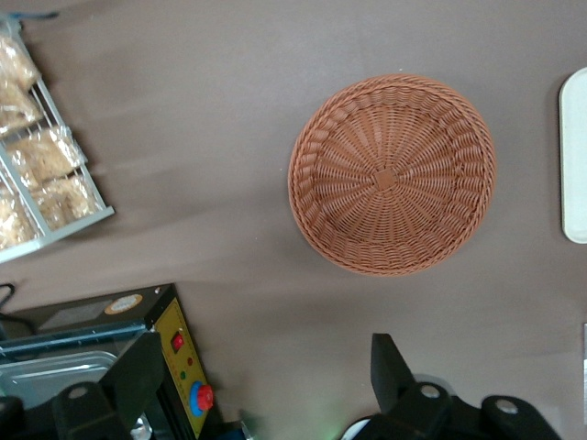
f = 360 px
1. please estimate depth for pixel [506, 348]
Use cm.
Roughly 64.1 centimeters.
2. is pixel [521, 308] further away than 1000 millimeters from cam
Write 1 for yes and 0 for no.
0
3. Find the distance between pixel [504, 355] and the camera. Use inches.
25.4 inches, roughly.
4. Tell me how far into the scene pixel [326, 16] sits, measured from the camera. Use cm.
It's 49.8 centimeters away.
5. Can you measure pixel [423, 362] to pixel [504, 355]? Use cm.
It's about 14.6 centimeters.
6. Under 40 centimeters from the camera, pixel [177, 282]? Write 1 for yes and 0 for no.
0
